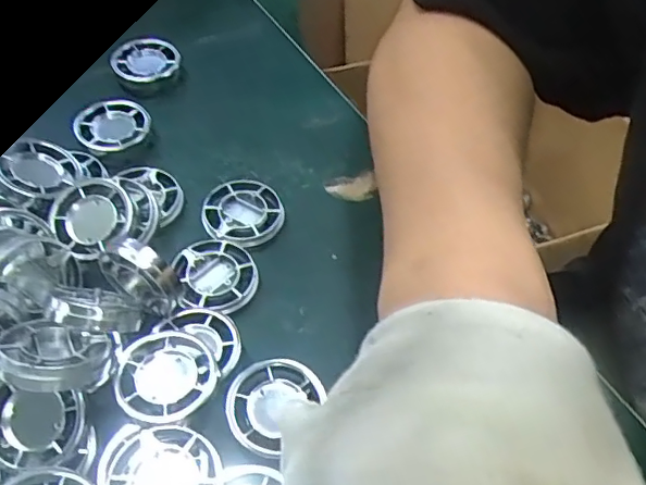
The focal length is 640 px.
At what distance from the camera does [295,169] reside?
0.342m

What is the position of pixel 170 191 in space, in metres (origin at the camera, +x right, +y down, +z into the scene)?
(-0.076, -0.025, 0.317)

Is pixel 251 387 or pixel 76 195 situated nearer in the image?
pixel 251 387

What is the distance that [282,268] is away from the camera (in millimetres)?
301

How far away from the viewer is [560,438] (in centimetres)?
13.7

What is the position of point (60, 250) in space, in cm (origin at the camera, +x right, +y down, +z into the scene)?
(-11.1, 0.3, 26.9)

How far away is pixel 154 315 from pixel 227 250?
45 millimetres

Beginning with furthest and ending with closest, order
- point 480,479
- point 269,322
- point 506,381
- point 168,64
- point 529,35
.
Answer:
point 168,64 → point 529,35 → point 269,322 → point 506,381 → point 480,479

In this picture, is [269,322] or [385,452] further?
[269,322]

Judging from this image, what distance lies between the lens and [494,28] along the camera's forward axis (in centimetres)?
31.1

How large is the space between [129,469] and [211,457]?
28 millimetres

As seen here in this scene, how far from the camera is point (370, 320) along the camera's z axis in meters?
0.288

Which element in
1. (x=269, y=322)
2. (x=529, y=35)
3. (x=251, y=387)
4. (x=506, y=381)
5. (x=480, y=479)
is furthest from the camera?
(x=529, y=35)

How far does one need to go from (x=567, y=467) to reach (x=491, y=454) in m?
0.021

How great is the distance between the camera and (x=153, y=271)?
25.5cm

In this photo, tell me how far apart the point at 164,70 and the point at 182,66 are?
0.050ft

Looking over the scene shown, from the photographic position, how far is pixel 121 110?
0.346 meters

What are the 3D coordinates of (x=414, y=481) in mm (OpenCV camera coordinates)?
(18, 47, 126)

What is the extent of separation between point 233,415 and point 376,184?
0.484 feet

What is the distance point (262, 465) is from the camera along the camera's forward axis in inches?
9.14

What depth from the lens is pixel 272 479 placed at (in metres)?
0.229

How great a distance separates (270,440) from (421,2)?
0.222m
